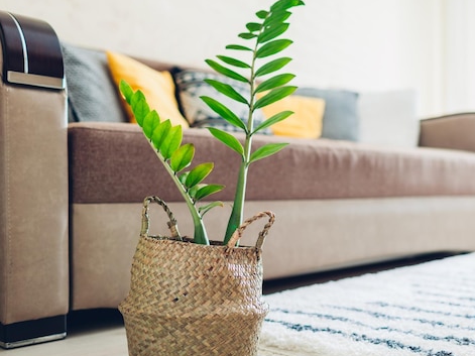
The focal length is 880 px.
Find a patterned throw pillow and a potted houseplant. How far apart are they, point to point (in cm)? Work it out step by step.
Patterned throw pillow: at (202, 110), depth ≈ 282.9 cm
Potted houseplant: at (201, 272), depth ≈ 163.5 cm
Difference across the image ≈ 45.2 cm
Depth difference = 282.9 - 163.5 = 119.4 cm
Distance = √(difference across the image² + depth difference²) = √(45.2² + 119.4²) = 127.7 cm
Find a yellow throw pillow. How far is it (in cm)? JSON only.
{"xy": [148, 87], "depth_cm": 269.0}
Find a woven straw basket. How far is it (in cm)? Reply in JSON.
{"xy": [194, 306], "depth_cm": 162.7}
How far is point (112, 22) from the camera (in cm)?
307.4
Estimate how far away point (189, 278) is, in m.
1.633
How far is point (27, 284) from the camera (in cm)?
187.9
